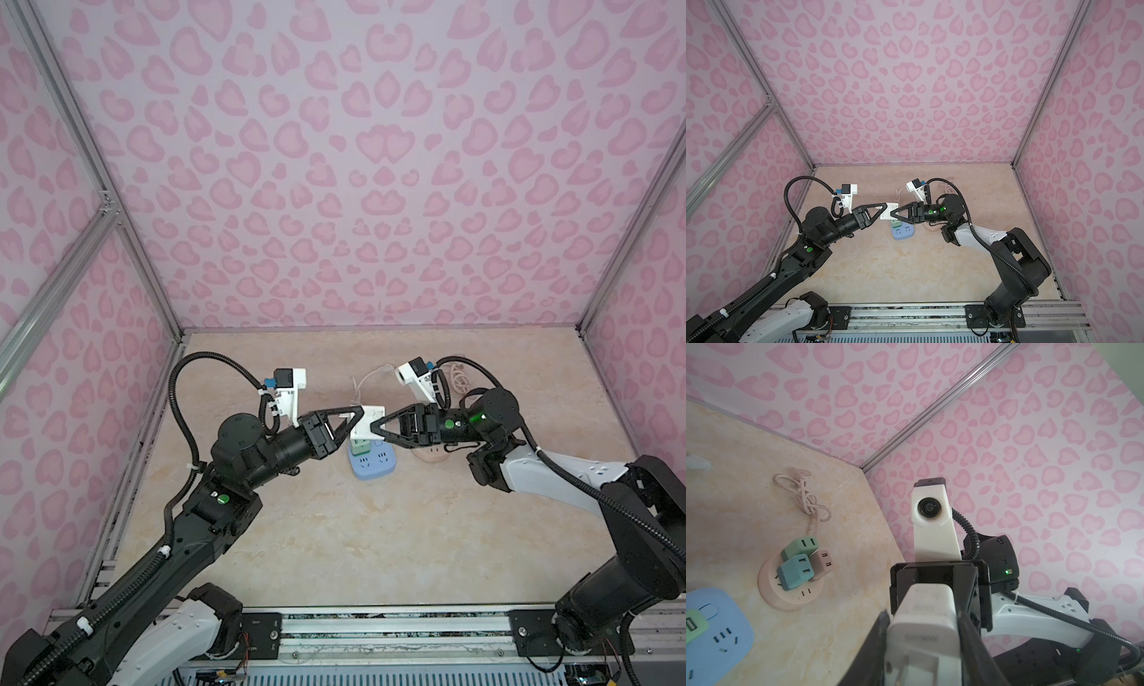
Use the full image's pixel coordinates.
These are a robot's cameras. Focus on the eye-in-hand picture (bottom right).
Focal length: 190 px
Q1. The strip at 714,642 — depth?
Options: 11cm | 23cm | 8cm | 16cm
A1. 23cm

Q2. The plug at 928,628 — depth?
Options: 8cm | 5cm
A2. 8cm

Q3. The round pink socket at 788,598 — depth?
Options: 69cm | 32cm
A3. 32cm

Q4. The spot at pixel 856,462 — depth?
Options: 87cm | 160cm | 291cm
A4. 87cm

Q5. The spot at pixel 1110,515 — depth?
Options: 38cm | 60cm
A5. 60cm

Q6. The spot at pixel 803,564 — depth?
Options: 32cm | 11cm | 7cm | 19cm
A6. 32cm

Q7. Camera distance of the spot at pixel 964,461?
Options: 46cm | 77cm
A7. 77cm

